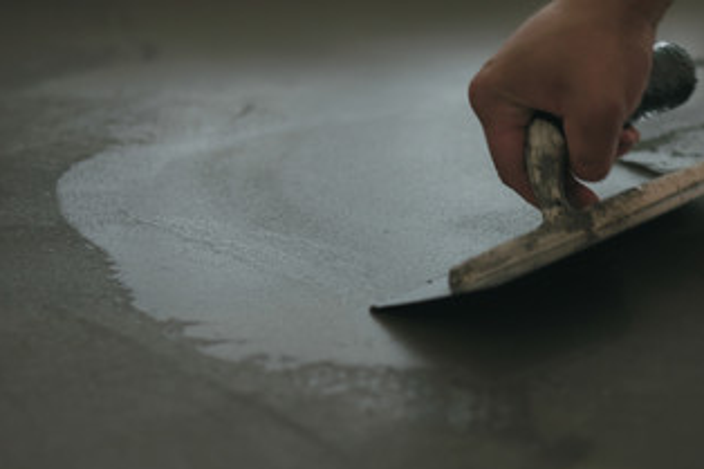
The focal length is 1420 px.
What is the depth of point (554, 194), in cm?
82.3
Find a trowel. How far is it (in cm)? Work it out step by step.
Pixel: (570, 218)
Opposite edges: (373, 308), (696, 79)
Apparent size = sqrt((696 - 373)^2 + (308 - 79)^2) = 396 px
Actual size ≈ 23.0 cm
Distance from the camera = focal length * actual size / apparent size = 1420 * 23.0 / 396 = 82.5 cm
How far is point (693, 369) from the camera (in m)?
0.743
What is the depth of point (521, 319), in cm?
79.3
